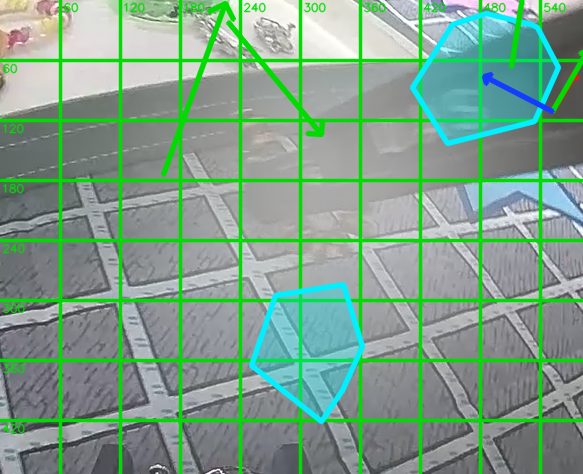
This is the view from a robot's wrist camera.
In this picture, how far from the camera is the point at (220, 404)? 13.8 cm.
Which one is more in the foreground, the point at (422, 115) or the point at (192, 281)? The point at (422, 115).
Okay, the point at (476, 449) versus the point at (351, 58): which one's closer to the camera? The point at (476, 449).
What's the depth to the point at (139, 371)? 13.9 cm.
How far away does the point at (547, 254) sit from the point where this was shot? 22.1 cm.
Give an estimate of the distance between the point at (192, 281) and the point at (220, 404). 4.3 cm.
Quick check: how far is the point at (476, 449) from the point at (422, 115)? 11.3 cm.
